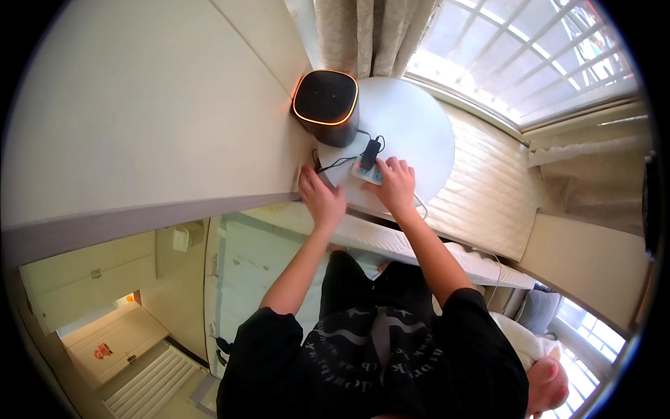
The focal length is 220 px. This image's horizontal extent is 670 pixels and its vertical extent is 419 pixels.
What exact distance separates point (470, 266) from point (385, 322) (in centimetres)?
46.5

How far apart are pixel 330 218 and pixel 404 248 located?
267 mm

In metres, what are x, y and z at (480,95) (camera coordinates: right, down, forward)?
(0.764, -0.552, 0.785)

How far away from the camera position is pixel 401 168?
48.6 cm

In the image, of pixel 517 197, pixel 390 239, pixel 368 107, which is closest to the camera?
pixel 368 107

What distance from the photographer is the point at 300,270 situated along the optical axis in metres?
0.45

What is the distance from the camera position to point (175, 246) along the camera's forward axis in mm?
1658

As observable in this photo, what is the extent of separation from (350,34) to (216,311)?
1966mm

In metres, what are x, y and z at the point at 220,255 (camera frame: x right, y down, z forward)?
(-0.815, 0.379, 1.439)

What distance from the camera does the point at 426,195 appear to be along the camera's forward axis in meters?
0.55

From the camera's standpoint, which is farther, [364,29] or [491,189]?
[491,189]

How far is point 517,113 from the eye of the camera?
722mm

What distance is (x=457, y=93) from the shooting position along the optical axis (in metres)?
0.68

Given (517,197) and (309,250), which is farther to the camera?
(517,197)

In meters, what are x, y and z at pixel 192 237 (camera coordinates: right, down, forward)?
(-1.287, 0.310, 1.730)

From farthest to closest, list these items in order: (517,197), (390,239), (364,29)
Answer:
1. (517,197)
2. (390,239)
3. (364,29)

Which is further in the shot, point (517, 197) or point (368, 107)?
point (517, 197)

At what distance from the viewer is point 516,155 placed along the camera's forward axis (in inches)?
28.96

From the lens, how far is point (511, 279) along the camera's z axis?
26.24 inches

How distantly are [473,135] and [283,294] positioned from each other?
0.96 meters

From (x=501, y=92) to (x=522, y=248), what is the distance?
2.652 feet

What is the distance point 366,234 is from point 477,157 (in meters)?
0.66

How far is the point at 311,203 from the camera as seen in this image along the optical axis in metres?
0.52
